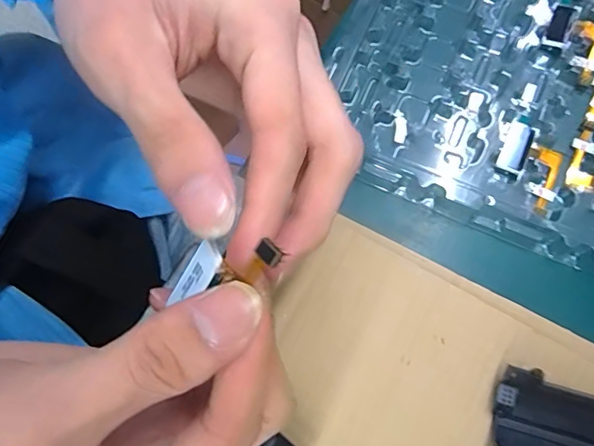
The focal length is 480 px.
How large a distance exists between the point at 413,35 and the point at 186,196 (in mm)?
227

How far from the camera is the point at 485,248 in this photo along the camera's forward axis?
271 mm

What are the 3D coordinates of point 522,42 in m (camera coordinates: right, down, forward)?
(0.137, -0.109, 0.291)

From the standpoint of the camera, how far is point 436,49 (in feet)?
0.994

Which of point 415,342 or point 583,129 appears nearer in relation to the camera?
point 415,342

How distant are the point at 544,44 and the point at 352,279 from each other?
19.1 centimetres

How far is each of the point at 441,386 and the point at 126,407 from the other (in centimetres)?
17.0

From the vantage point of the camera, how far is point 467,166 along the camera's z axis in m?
0.282

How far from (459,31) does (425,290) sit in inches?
6.64

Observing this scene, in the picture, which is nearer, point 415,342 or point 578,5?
point 415,342

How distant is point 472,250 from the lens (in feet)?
0.891

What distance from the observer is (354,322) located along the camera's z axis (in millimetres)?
254

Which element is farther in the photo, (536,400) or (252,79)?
(536,400)

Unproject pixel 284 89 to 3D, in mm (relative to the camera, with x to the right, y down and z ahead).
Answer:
(-4, -41, 148)

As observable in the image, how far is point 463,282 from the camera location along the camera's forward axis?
0.836 feet

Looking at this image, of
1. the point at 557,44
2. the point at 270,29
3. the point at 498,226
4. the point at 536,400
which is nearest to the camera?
the point at 270,29

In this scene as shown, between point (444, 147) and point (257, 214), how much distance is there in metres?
0.177

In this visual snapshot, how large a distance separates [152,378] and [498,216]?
21.2 centimetres

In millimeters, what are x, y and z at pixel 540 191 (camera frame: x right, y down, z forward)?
(142, -18, 273)

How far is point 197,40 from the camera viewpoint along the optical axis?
15.5cm

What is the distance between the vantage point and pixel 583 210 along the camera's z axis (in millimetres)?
270

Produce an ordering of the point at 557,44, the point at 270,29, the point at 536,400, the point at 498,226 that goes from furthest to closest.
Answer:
the point at 557,44, the point at 498,226, the point at 536,400, the point at 270,29

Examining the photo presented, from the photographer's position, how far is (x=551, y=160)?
27.9 cm
